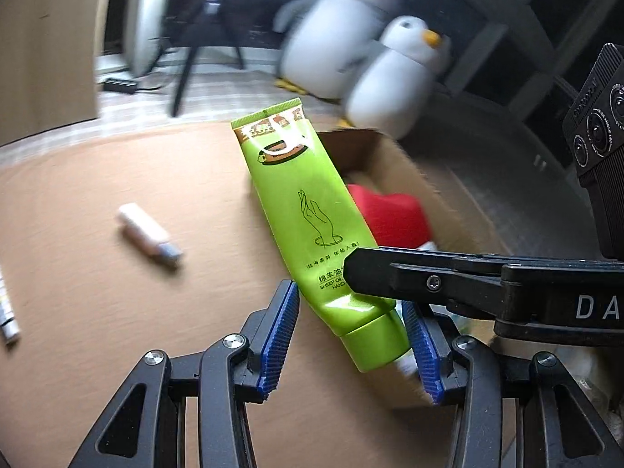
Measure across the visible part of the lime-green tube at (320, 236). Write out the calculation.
Physical span ≈ 4.1 cm
Edge pixels: (282, 256), (361, 216)
Span in the image = √((361 − 282)² + (256 − 216)²) = 89 px
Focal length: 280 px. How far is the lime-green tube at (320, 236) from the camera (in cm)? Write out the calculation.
Depth = focal length × physical span ÷ span in the image = 280 × 4.1 ÷ 89 = 12.9 cm
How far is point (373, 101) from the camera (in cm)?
37.9
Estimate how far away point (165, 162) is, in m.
0.248
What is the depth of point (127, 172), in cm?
21.9
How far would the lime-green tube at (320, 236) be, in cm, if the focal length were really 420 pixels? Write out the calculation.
Depth = focal length × physical span ÷ span in the image = 420 × 4.1 ÷ 89 = 19.3 cm
